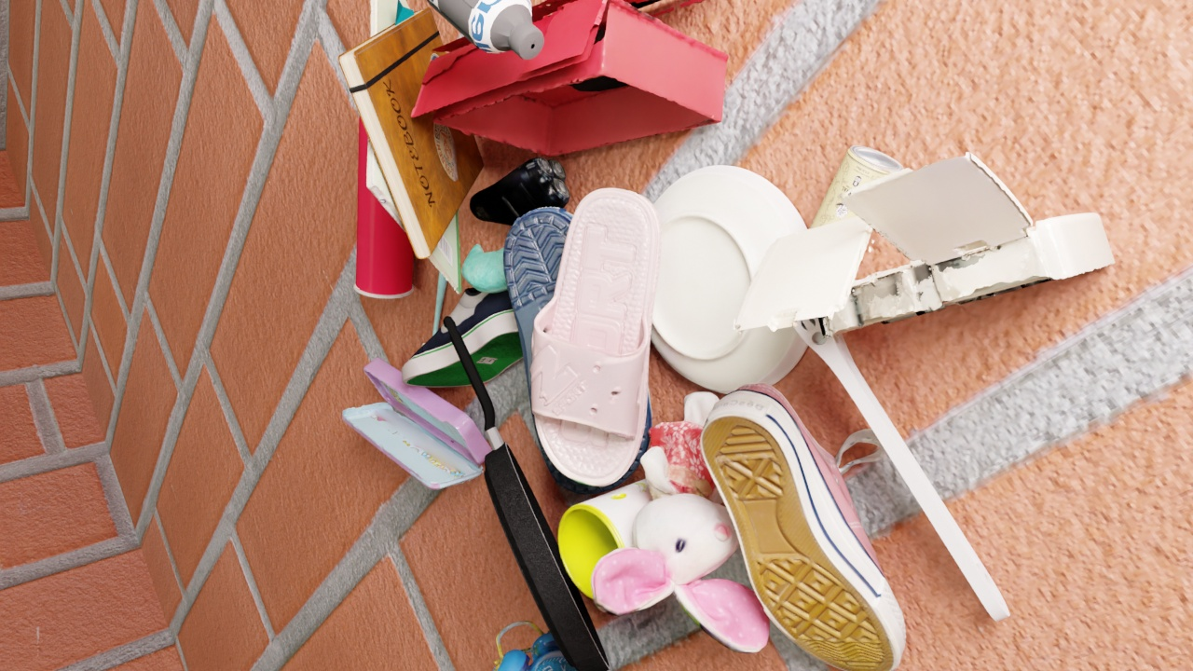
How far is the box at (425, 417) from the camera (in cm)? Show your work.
Opposite edges: (364, 367), (490, 450)
Real span across the view ≈ 17.8 cm
Span in the image = √((490 - 364)² + (450 - 367)²) = 151 px
Focal length ≈ 860 px
Depth = focal length · real span / span in the image = 860 · 17.8 / 151 = 101.4 cm
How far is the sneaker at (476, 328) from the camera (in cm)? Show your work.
Opposite edges: (408, 359), (521, 358)
Real span across the view ≈ 11.8 cm
Span in the image = √((521 - 408)² + (359 - 358)²) = 113 px
Depth = focal length · real span / span in the image = 860 · 11.8 / 113 = 89.8 cm
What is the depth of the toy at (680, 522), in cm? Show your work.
Opposite edges: (695, 392), (752, 652)
Real span across the view ≈ 20.7 cm
Span in the image = √((752 - 695)² + (652 - 392)²) = 266 px
Depth = focal length · real span / span in the image = 860 · 20.7 / 266 = 66.9 cm
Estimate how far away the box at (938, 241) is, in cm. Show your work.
Opposite edges: (739, 312), (1102, 221)
Real span across the view ≈ 20.0 cm
Span in the image = √((1102 - 739)² + (312 - 221)²) = 374 px
Depth = focal length · real span / span in the image = 860 · 20.0 / 374 = 46.0 cm
